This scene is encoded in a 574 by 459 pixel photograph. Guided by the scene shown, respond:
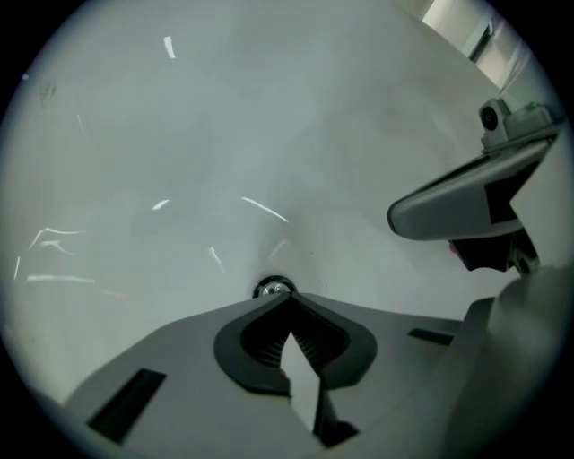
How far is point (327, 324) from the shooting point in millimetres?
64

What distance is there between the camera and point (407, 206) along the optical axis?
6.8cm

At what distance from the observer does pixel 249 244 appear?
178 millimetres

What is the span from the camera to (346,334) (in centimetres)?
5.1

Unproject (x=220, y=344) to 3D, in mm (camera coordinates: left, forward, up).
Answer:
(30, 45, -51)

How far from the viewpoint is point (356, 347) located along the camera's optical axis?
4.3 centimetres

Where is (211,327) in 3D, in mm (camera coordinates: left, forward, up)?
(38, 53, -50)

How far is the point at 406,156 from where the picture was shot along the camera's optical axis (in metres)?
0.149

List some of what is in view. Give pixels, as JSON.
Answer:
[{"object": "drain stopper", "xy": [273, 288]}]

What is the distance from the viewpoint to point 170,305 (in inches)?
5.25

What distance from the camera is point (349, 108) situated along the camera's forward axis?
14.1cm
